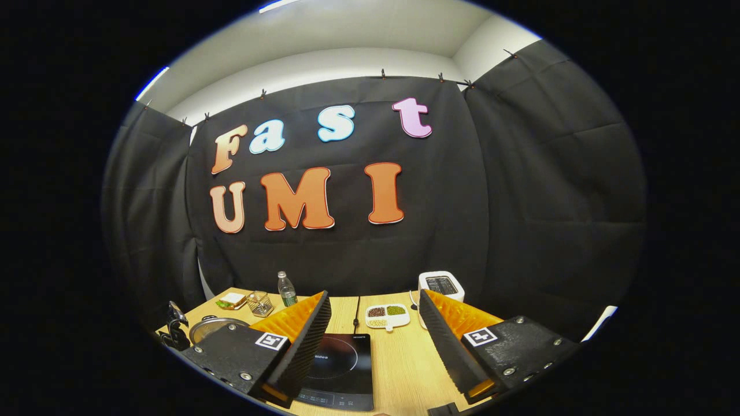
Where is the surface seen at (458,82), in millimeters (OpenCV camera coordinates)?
(589, -989, 842)

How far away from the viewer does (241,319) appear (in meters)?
0.485

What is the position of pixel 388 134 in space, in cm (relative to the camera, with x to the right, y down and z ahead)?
(8.7, -42.8, 82.9)

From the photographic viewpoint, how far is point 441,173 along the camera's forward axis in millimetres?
840

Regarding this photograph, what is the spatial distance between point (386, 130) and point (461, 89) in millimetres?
696

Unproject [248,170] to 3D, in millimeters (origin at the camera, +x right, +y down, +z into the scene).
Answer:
(-647, -252, 800)

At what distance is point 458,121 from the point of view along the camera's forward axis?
824 mm

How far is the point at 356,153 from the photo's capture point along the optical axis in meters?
0.825

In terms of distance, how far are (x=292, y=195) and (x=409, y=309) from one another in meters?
0.762

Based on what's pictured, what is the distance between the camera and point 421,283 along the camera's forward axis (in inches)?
21.33

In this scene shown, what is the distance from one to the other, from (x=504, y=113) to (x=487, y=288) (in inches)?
42.22

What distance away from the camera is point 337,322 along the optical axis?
561 mm

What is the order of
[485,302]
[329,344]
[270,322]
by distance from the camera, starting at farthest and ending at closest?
[485,302] → [329,344] → [270,322]

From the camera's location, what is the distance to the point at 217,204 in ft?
2.543

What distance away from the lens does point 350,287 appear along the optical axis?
843 millimetres

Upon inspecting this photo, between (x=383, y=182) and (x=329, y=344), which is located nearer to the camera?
(x=329, y=344)

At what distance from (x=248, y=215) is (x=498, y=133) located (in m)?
1.392

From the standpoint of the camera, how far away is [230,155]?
2.554 feet

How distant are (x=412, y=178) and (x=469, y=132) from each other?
0.459 metres

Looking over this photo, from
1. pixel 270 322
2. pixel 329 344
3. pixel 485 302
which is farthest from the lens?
pixel 485 302

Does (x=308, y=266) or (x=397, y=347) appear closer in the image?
(x=397, y=347)

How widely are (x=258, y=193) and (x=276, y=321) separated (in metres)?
0.901
